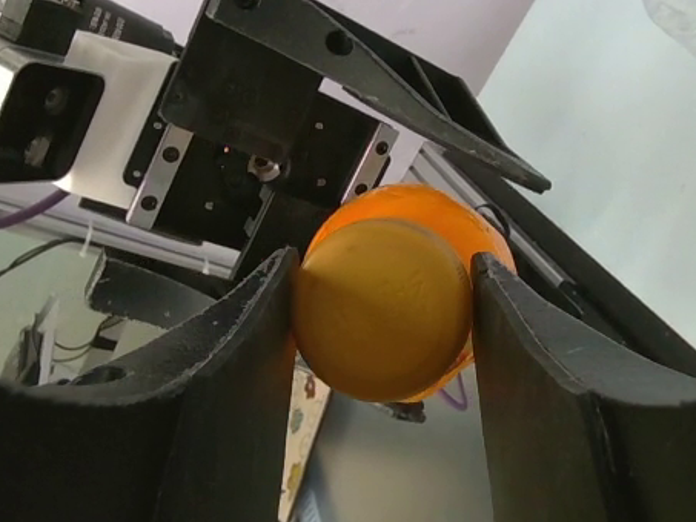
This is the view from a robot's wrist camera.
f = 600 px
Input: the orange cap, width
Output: 3.8 cm, roughly.
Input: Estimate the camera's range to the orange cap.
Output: Roughly 12.4 cm from the viewpoint.
